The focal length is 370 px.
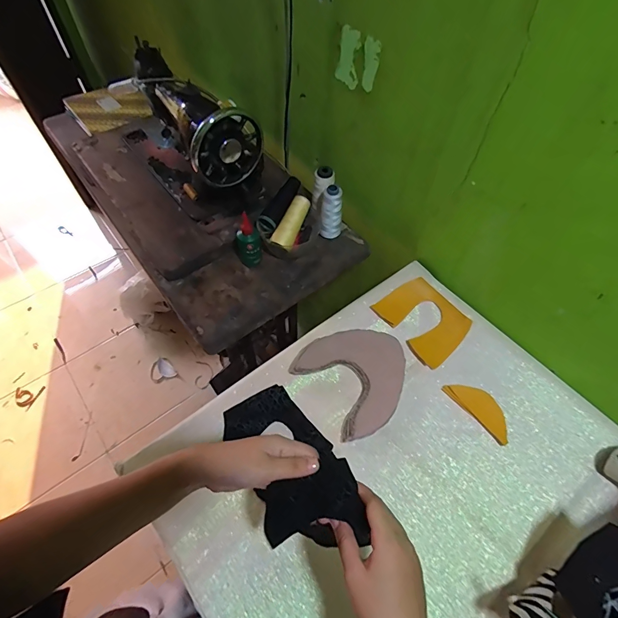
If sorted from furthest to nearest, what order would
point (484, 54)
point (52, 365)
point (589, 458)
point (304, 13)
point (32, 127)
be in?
point (32, 127) > point (52, 365) > point (304, 13) > point (589, 458) > point (484, 54)

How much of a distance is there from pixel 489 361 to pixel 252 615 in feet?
1.615

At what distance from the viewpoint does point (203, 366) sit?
1.377 meters

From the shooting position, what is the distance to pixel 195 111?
67.8 cm

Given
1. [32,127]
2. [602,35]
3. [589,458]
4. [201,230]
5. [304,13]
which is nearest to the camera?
[602,35]

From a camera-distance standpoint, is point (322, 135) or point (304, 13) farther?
point (322, 135)

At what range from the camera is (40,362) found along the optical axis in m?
1.387

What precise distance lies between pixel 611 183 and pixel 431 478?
1.404 feet

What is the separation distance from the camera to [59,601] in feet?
1.267

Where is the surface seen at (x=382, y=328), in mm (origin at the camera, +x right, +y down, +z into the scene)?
(129, 33, 655)

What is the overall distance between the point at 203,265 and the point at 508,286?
0.542m

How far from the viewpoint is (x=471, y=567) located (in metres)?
0.469

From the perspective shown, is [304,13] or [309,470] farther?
[304,13]

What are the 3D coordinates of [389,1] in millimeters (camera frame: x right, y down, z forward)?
(112, -426, 520)

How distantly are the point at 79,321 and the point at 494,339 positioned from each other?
4.906 feet

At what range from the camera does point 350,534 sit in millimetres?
345

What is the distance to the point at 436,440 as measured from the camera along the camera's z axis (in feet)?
1.817

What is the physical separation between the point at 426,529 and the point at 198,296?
1.699 ft

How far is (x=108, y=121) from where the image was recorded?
932mm

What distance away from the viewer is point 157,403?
1.312 m

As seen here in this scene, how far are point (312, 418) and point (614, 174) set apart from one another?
48.7 cm

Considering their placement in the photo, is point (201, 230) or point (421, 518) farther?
point (201, 230)

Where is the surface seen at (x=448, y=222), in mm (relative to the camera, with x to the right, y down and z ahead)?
(235, -146, 630)
